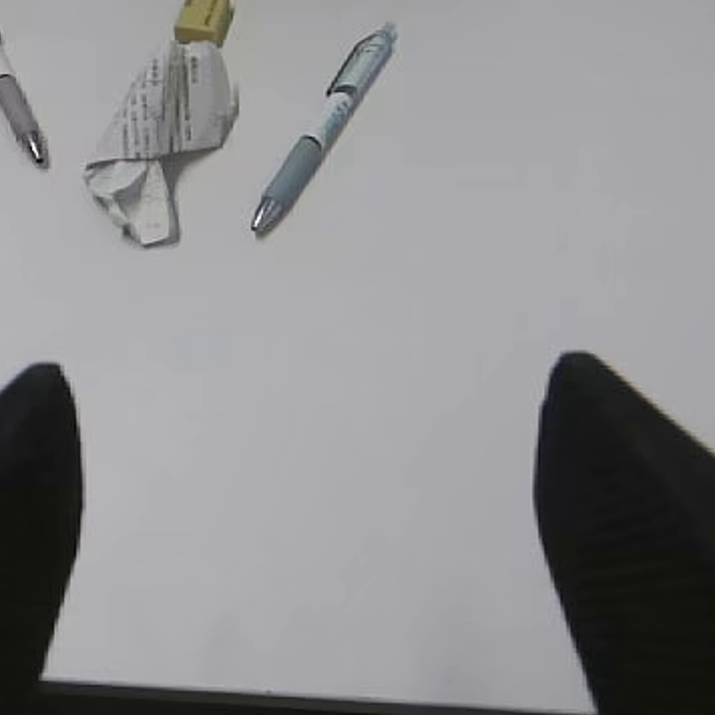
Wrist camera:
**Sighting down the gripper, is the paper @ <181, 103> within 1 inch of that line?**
Nope.

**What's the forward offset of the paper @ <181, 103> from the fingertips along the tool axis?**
12.4 inches.

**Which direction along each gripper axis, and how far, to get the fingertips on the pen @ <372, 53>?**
1.4 inches right, 1.9 inches down and 14.5 inches forward.

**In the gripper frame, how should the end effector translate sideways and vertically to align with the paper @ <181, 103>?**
2.1 inches left and 2.2 inches down.

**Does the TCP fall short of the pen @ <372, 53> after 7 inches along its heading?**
Yep.

